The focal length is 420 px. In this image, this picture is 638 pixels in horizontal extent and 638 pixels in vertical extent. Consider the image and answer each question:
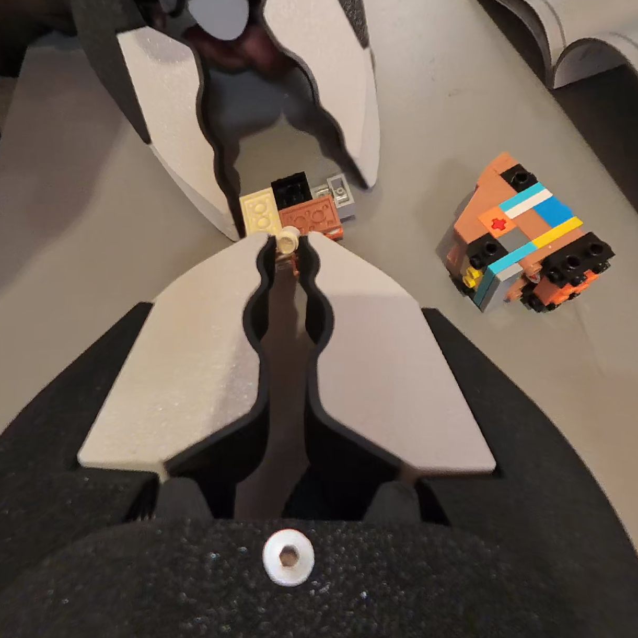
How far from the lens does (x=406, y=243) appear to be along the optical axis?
17.9cm

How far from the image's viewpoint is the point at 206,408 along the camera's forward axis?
0.073 m

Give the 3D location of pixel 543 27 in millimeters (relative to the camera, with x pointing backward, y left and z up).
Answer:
(-176, -98, 128)

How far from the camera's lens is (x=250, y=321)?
94 mm

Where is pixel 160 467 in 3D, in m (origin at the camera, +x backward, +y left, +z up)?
(-0.065, 0.024, -0.022)

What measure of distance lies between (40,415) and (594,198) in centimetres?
19.7

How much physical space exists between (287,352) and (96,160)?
16.4cm

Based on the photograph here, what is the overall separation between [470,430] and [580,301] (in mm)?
114

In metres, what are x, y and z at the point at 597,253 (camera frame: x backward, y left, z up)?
(-0.132, -0.083, 0.021)

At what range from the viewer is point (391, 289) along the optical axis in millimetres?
103

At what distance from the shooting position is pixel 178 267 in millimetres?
195

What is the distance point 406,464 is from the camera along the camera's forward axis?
0.069m

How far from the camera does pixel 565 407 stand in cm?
15.3

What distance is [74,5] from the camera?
0.133 m

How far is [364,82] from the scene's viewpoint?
0.154 meters
